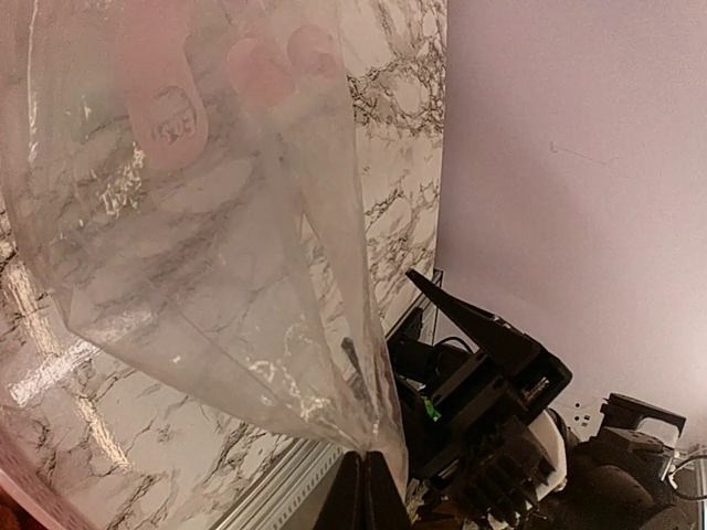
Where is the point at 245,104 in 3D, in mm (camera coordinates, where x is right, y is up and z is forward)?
(-76, 112, 223)

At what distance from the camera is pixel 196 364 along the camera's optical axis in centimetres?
23.6

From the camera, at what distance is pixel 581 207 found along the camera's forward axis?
0.536m

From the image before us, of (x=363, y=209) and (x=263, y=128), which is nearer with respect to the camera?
(x=263, y=128)

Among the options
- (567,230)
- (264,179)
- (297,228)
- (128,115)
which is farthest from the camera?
(567,230)

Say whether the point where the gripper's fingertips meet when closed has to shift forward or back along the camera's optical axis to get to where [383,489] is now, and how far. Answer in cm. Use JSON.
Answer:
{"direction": "back", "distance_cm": 2.1}

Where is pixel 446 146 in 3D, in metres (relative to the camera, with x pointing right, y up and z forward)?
(0.149, 0.217, 0.607)

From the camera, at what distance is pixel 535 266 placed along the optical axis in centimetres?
62.3

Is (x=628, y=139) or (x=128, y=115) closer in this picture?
(x=128, y=115)

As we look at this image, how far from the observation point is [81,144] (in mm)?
138

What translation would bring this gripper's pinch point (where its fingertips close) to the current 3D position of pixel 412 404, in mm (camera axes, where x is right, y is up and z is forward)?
(28, -20, 103)

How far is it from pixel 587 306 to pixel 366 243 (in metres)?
0.462

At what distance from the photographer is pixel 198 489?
264 millimetres

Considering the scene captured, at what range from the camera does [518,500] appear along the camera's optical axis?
0.099m

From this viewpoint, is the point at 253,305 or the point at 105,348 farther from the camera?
the point at 253,305

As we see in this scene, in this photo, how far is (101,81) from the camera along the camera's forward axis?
136mm

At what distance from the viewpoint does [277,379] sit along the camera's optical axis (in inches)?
11.61

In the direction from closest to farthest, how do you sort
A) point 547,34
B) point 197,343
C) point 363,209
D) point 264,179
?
1. point 197,343
2. point 264,179
3. point 363,209
4. point 547,34

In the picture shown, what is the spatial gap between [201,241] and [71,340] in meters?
0.103

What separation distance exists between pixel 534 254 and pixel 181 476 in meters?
0.615

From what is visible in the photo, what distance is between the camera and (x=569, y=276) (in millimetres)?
594

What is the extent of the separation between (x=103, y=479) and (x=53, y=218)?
170 mm

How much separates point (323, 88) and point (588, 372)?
71.1 centimetres

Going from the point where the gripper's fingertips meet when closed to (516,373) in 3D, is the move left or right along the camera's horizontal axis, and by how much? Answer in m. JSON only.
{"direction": "right", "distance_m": 0.080}

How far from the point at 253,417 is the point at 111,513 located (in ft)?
0.494

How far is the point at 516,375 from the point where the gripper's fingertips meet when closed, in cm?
11.6

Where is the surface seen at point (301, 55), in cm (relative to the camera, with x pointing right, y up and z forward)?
(-4.6, 16.8, 25.3)
